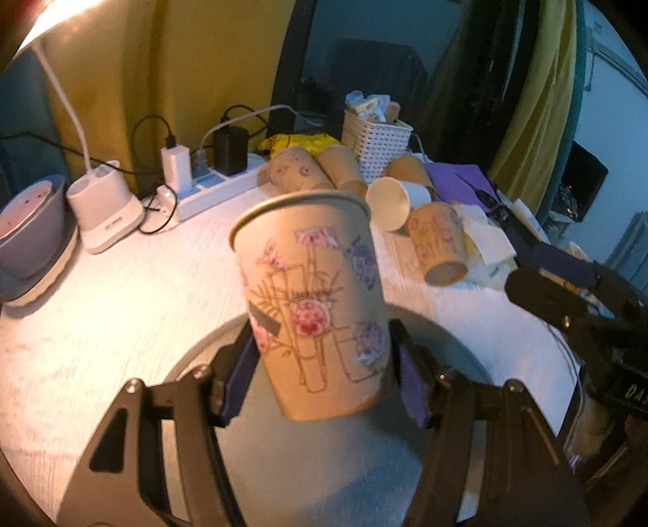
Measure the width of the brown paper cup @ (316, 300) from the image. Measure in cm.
5.5 cm
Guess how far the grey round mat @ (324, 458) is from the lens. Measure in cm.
13.2 cm
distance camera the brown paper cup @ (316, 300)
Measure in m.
0.086 m
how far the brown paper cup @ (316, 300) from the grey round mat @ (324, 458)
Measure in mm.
132 mm
